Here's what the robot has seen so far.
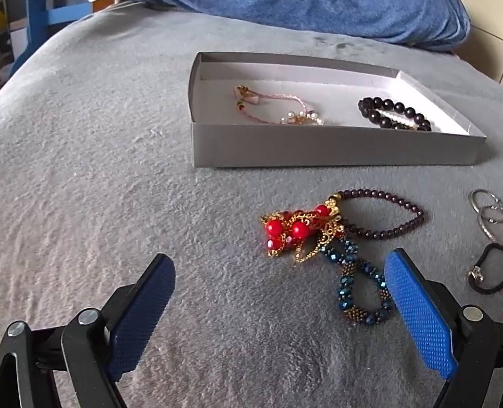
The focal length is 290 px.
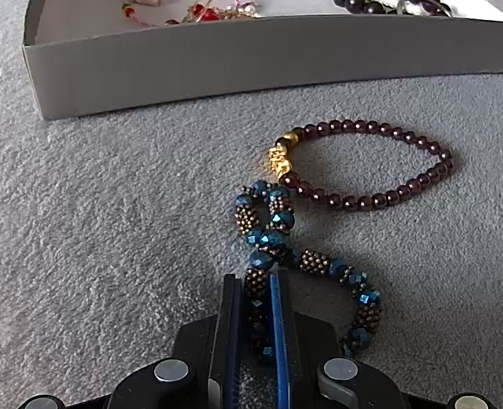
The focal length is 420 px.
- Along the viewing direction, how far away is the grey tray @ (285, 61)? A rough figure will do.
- 173 mm
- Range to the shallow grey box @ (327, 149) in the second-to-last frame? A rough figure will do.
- 203 mm
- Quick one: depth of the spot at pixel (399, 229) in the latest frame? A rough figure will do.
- 138 mm
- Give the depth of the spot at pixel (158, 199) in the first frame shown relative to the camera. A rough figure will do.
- 182 mm
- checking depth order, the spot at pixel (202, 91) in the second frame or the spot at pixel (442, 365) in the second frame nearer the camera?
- The spot at pixel (442, 365) in the second frame
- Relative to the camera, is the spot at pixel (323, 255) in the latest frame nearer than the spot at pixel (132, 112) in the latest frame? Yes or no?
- Yes
